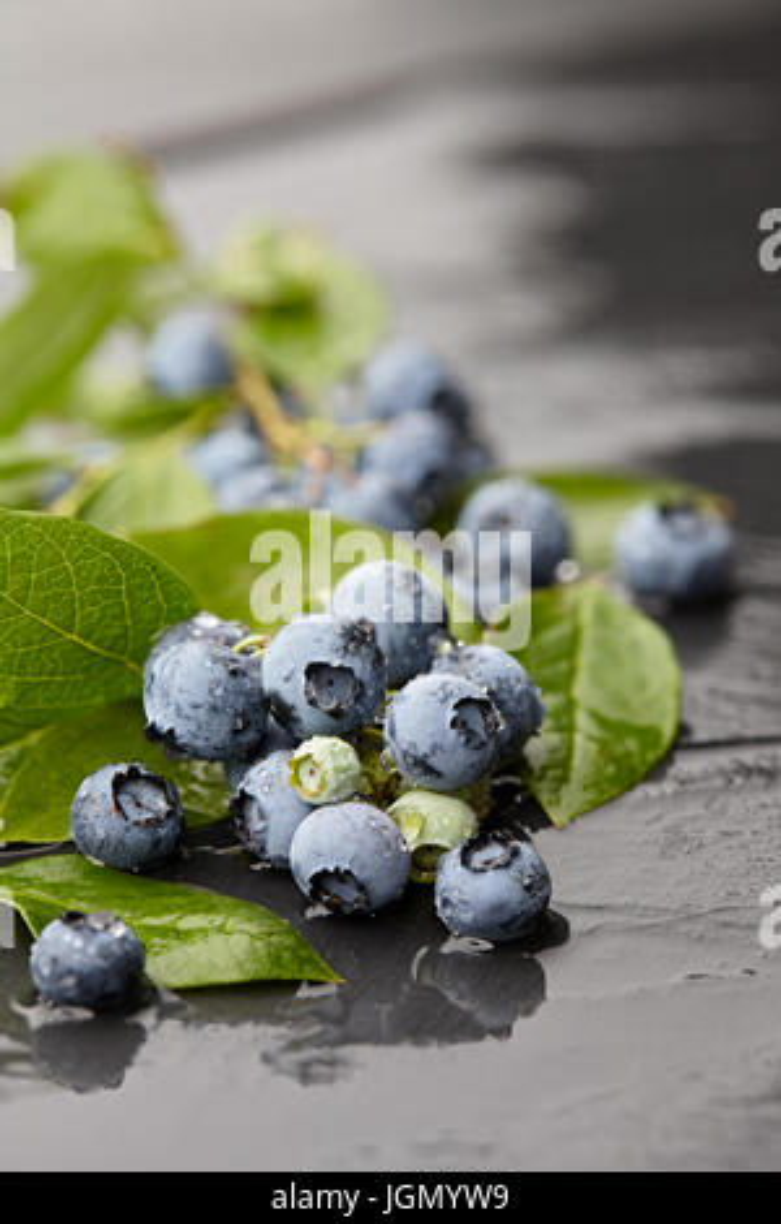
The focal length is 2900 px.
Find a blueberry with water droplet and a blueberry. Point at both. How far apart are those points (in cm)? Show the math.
Blueberry with water droplet: at (87, 962), depth ≈ 33.1 cm
Blueberry: at (204, 696), depth ≈ 35.2 cm
Offset in the image plane ≈ 3.2 cm
Depth offset = 35.2 − 33.1 = 2.1 cm
Distance = √(offset in the image plane² + depth offset²) = √(3.2² + 2.1²) = 3.8 cm
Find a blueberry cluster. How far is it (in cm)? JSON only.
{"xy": [321, 769], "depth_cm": 34.7}
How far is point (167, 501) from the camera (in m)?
0.43
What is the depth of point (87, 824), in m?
0.35
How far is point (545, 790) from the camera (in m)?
0.38
